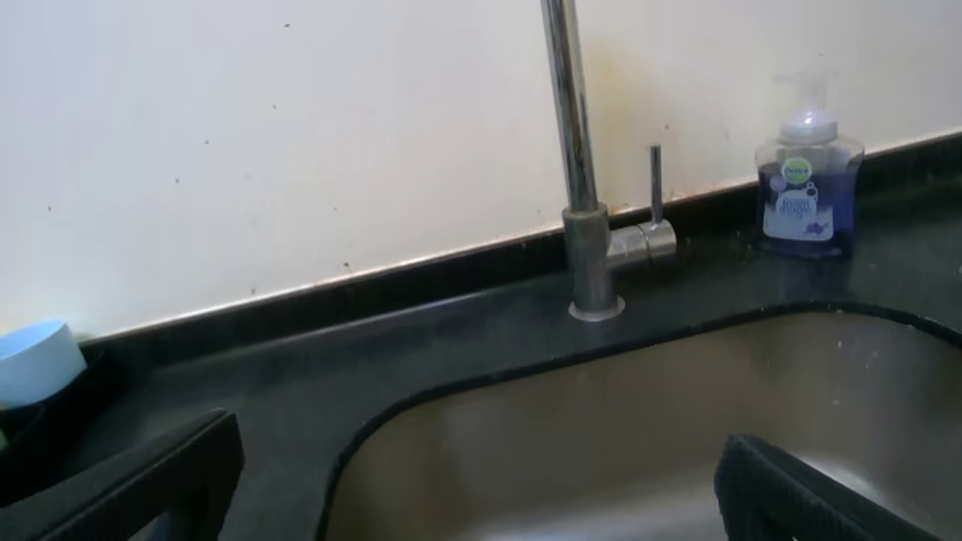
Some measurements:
pointing line of jaws within 5 centimetres of the faucet no
Tell me how far the end effector's fingertips are from the soap bottle. Measure in cm. 40.6 centimetres
How much farther forward along the approach axis is the faucet than the fingertips, in cm? 26.8 centimetres
